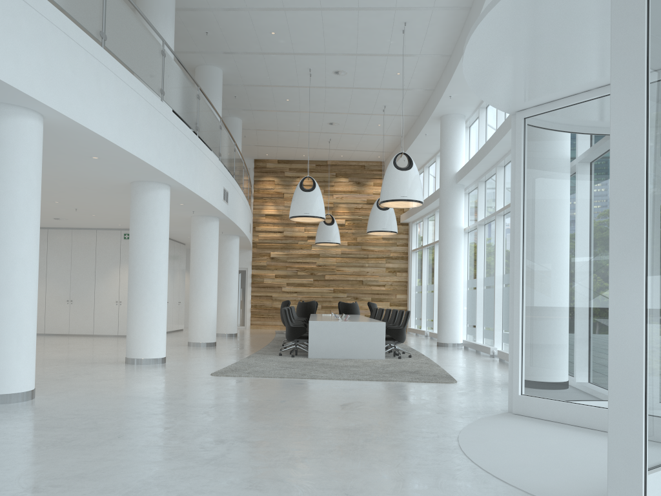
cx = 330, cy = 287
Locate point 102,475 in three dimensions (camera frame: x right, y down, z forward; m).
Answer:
(-1.42, 1.17, 3.58)

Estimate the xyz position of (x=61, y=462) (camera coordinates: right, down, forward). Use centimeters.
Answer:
(-182, 117, 386)

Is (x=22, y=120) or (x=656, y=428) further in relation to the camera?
(x=22, y=120)

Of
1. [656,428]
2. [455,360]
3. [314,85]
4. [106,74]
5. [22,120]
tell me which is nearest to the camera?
[656,428]

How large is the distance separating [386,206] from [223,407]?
680 centimetres

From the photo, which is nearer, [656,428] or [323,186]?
[656,428]

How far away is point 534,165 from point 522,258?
95 cm

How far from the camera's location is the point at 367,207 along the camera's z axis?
22546 mm

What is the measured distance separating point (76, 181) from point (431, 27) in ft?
24.5

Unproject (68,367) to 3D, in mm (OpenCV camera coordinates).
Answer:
(-4127, 1260, 9003)

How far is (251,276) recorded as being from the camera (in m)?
22.5

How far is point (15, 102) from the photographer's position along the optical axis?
19.3 ft

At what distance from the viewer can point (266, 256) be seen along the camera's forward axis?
2255 cm

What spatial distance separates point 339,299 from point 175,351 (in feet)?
35.6

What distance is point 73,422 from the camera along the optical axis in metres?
5.07

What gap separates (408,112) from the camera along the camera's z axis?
1669 cm

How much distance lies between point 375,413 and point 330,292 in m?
16.7

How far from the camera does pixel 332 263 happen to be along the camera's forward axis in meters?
22.5

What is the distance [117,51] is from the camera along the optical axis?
751cm

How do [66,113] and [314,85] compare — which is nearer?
[66,113]

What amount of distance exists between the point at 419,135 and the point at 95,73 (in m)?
11.8

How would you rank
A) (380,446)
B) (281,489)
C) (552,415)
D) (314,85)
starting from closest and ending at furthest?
(281,489)
(380,446)
(552,415)
(314,85)

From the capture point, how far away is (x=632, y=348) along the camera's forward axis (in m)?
2.88
